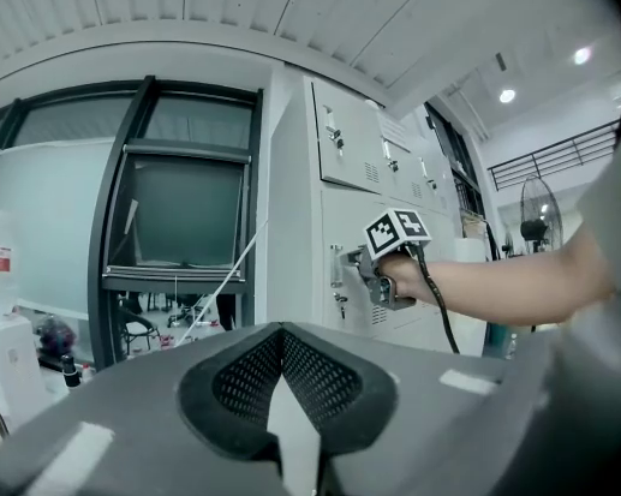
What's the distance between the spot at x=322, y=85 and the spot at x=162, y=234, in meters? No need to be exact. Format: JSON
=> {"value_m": 1.17}
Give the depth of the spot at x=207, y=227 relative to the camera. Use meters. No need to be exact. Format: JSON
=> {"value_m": 1.02}
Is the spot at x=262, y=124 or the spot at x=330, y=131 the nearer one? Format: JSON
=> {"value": "spot at x=330, y=131"}
